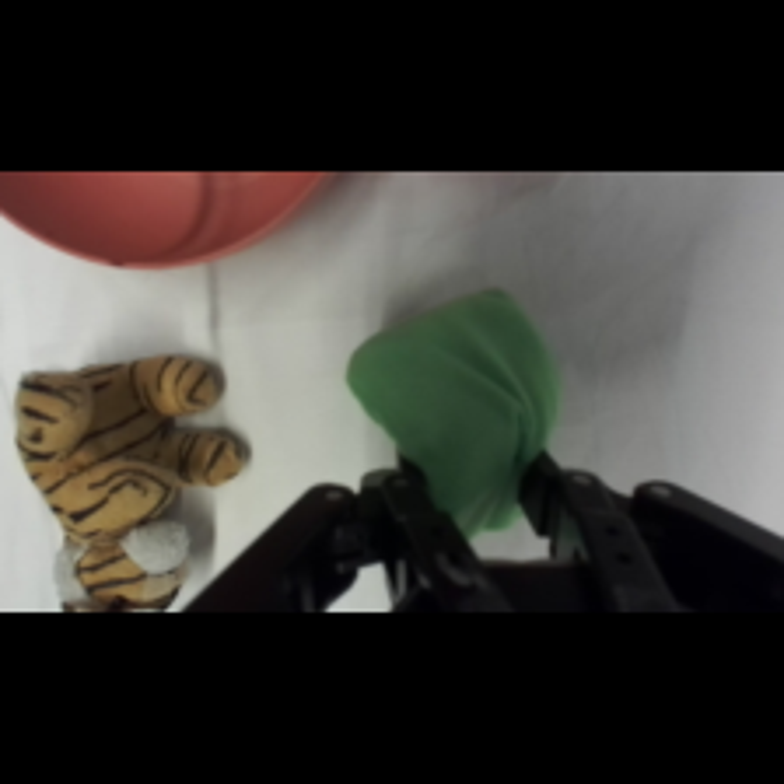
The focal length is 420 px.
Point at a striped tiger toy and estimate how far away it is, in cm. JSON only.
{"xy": [124, 460], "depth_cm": 18.2}
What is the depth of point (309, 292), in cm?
20.8
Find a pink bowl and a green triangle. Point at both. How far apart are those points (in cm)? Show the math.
Pink bowl: pixel (148, 215), depth ≈ 18.6 cm
Green triangle: pixel (463, 411), depth ≈ 13.9 cm
Difference across the image ≈ 15.6 cm
Depth difference = 18.6 - 13.9 = 4.7 cm
Distance = √(difference across the image² + depth difference²) = √(15.6² + 4.7²) = 16.3 cm
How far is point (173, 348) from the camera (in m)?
0.222
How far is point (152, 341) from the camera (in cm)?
22.3
